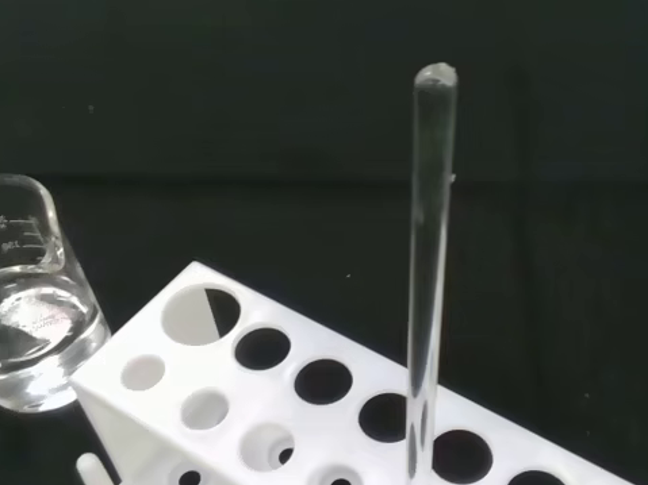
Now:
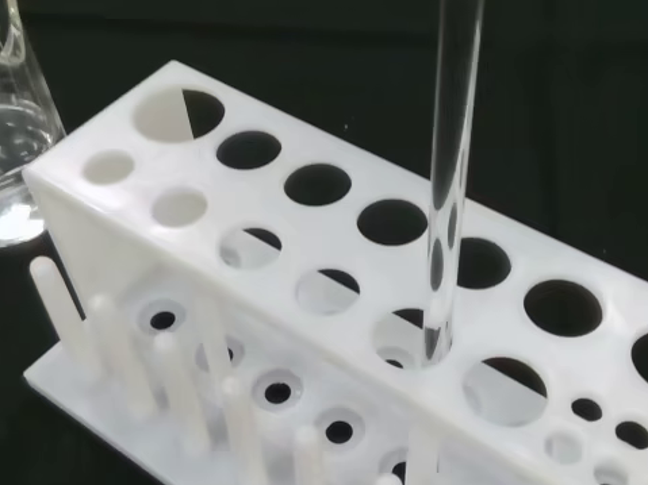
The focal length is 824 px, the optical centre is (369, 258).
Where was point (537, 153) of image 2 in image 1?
[522, 296]
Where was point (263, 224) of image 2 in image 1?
[277, 424]
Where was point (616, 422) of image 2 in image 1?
out of view
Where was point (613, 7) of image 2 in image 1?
[587, 145]
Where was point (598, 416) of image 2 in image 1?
out of view
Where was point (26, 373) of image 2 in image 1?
out of view
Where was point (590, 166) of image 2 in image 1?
[570, 308]
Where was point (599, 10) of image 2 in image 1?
[574, 148]
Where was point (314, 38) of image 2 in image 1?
[316, 187]
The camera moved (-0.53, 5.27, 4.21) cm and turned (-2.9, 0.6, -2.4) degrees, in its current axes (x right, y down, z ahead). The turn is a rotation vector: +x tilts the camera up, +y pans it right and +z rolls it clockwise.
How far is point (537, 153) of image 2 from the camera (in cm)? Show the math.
In image 1: (522, 296)
Lens distortion: small
Corrected for the turn = (522, 296) rotated by (2.9, -0.6, 2.4) degrees = (512, 260)
Disparity in y = 260 − 153 = 107 px
Pixels from centre = 260 − 258 = 2 px
Depth = (focal length × move down − pixels from centre × move ahead) / disparity = (824 × 5.27 − 2 × 4.21) / 107 = (4342.48 − 8.42) / 107 = 4334.06 / 107 = 40.5 cm
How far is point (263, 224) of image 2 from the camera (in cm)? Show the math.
In image 1: (277, 424)
Lens distortion: small
Corrected for the turn = (277, 424) rotated by (2.9, -0.6, 2.4) degrees = (263, 377)
Disparity in y = 377 − 224 = 153 px
Pixels from centre = 377 − 258 = 119 px
Depth = (focal length × move down − pixels from centre × move ahead) / disparity = (824 × 5.27 − 119 × 4.21) / 153 = (4342.48 − 500.99) / 153 = 3841.49 / 153 = 25.1 cm
